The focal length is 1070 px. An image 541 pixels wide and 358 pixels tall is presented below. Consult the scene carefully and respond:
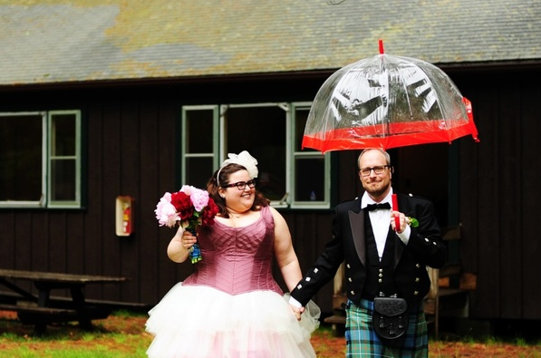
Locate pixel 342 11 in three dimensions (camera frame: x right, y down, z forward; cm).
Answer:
(92, -216, 1382)

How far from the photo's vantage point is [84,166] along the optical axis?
14.1 meters

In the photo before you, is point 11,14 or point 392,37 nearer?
point 392,37

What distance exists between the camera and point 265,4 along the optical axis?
14.7 meters

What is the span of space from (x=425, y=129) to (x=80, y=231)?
8864mm

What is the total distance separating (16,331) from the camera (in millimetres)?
12162

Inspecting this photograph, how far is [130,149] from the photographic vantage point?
1384 cm

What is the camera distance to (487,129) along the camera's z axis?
12121 mm

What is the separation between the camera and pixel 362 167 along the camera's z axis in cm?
576

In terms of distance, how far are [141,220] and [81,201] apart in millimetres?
937

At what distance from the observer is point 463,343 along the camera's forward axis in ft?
38.2

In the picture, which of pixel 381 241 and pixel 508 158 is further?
pixel 508 158

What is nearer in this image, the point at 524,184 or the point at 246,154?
the point at 246,154

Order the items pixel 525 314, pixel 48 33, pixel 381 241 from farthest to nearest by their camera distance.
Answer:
pixel 48 33 > pixel 525 314 > pixel 381 241

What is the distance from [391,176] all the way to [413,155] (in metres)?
11.6

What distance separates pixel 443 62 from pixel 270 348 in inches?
260

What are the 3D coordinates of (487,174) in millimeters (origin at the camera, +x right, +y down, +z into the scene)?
(2450, -50, 12100)

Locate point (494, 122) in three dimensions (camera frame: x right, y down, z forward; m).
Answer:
(2.52, -0.63, 12.08)

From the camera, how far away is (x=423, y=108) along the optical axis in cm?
596

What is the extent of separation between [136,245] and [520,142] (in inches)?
198

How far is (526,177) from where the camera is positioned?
11.9 m

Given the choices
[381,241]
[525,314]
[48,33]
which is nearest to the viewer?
[381,241]

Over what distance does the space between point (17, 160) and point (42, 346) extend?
4.25 metres
